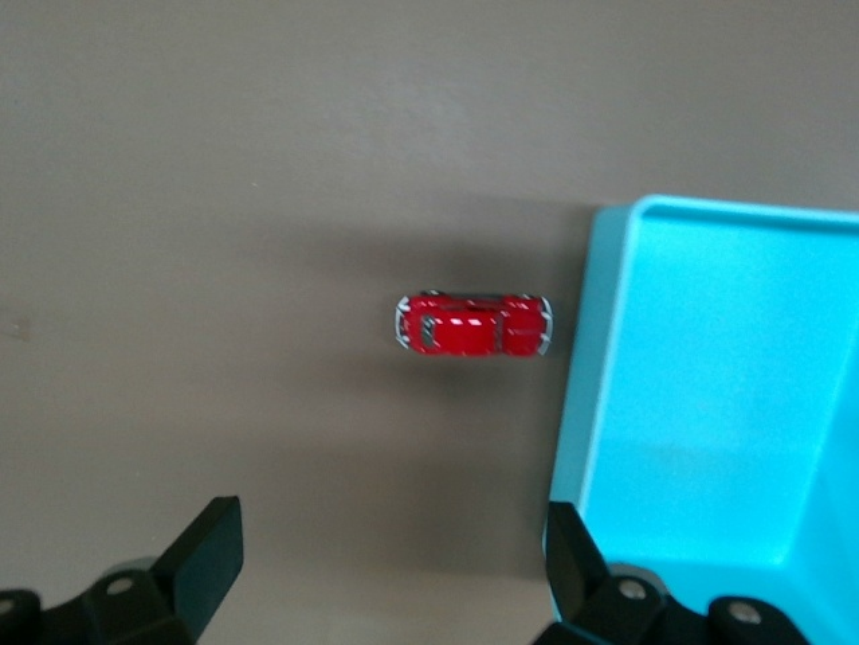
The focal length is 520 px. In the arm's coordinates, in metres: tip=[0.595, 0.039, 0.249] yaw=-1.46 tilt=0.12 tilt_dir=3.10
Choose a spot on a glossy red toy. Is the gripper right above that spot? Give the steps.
Glossy red toy: pixel (436, 323)
Where the gripper would land: (420, 336)
Gap right in the picture ≈ 0.011 m
Gap up in the picture ≈ 0.011 m
Picture right, in the arm's axes = (cos(yaw), sin(yaw)) = (cos(-1.46), sin(-1.46)) = (0.111, -0.994)
Picture up, in the arm's axes = (-sin(yaw), cos(yaw)) = (0.994, 0.111)
Move = gap right · picture right + gap up · picture up = 0.011 · (0.111, -0.994) + 0.011 · (0.994, 0.111) = (0.012, -0.010) m
New position = tip + move = (0.595, 0.039) + (0.012, -0.010) = (0.607, 0.029) m
Distance to move = √(0.012² + (-0.010)²) = 0.016 m
Lined up (within 0.02 m)? 0.016 < 0.02, so yes
